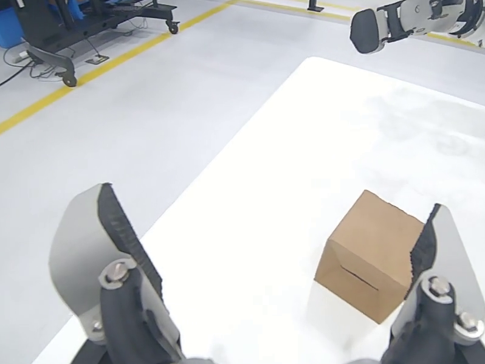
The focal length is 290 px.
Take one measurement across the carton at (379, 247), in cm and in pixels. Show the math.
Actual size ~ 10.7 cm
Endpoints: (344, 300), (404, 211)
Apparent size = sqrt((404 - 344)**2 + (300 - 211)**2) = 107 px
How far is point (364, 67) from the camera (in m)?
2.12
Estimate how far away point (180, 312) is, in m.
0.28
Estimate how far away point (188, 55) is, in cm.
204.7
